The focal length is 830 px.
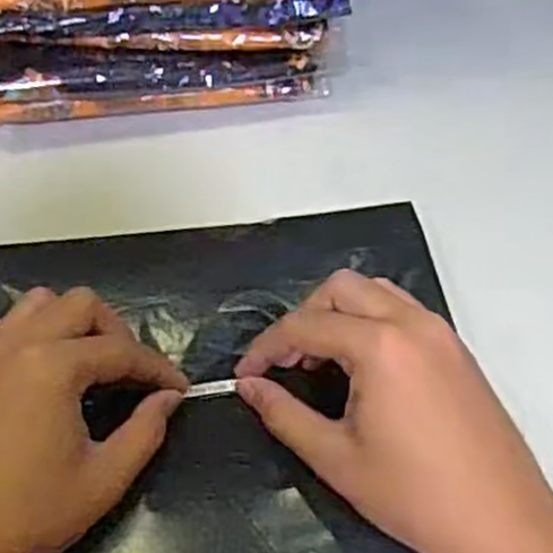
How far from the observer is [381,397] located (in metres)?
0.349

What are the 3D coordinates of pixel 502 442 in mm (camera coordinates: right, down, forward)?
(88, 65, 347)

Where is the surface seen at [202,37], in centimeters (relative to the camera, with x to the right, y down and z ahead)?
(-4.6, -14.9, 51.3)

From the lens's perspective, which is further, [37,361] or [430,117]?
[430,117]

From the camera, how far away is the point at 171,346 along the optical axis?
42.3 cm

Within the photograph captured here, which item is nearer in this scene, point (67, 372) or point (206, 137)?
point (67, 372)

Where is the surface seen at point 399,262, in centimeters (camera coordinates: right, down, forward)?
(6.6, -0.8, 46.5)

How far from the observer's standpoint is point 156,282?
17.62 inches

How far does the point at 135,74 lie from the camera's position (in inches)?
20.25

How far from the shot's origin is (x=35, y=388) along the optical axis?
334 millimetres

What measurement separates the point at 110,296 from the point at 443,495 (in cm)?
19.5

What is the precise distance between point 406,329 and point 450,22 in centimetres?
33.6

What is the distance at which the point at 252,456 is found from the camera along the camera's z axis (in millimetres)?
401

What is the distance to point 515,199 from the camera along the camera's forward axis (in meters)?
0.545

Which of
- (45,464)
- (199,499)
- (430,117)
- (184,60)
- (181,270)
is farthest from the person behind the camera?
(430,117)

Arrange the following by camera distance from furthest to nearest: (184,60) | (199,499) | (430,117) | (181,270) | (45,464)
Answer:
(430,117) > (184,60) > (181,270) > (199,499) > (45,464)

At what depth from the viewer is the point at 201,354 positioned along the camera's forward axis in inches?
16.68

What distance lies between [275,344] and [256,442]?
0.050 meters

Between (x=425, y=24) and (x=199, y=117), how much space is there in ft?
0.600

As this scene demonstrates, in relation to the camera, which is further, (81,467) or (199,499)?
(199,499)

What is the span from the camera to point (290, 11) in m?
0.517

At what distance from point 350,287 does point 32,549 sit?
180 millimetres

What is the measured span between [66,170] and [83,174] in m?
0.012
